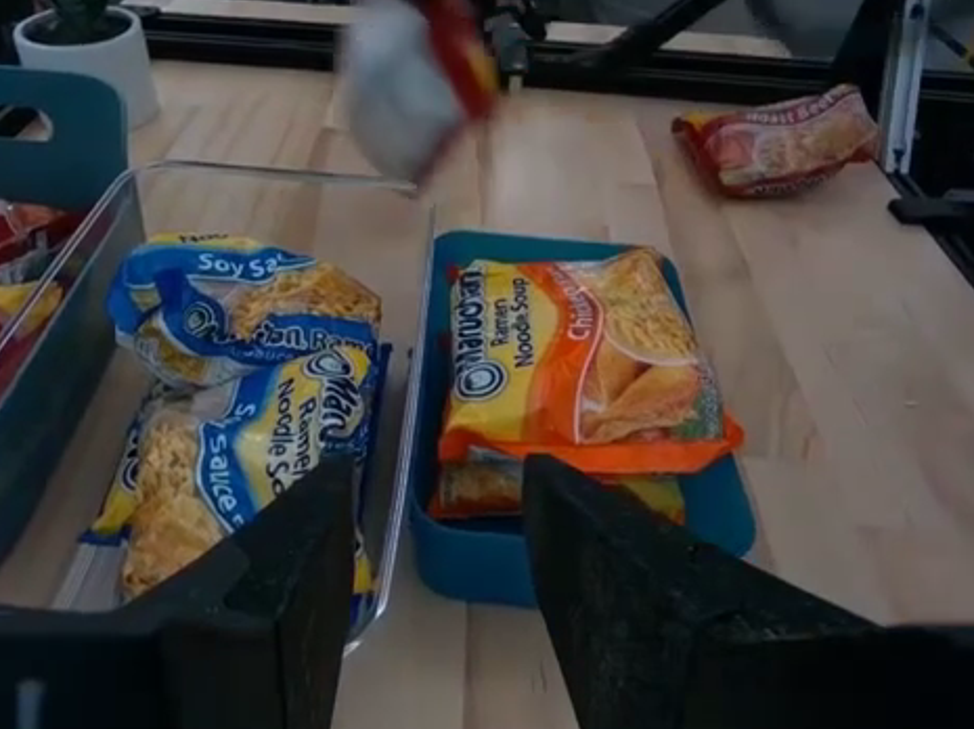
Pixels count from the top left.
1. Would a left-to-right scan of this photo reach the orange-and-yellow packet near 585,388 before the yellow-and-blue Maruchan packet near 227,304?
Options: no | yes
no
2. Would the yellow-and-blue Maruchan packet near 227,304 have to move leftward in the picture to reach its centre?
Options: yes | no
no
